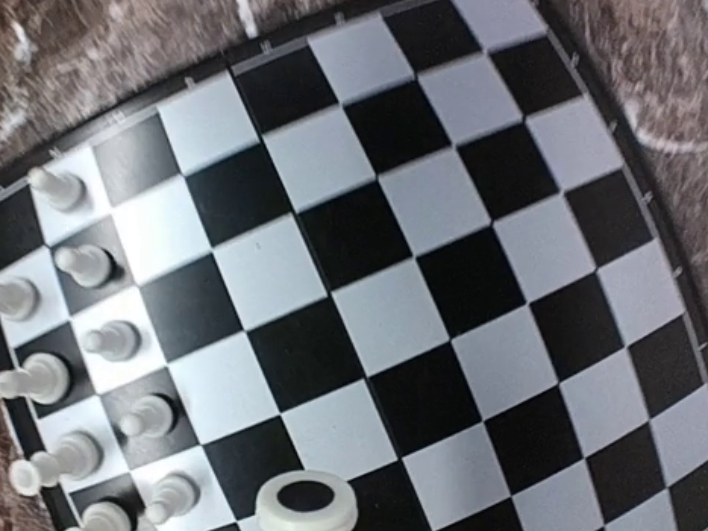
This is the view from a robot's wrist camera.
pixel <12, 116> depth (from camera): 20.6 centimeters
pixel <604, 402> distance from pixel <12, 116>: 28.8 centimeters
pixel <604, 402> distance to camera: 17.7 centimeters
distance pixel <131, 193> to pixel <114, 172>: 1.2 centimeters
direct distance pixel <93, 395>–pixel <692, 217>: 26.4 centimeters
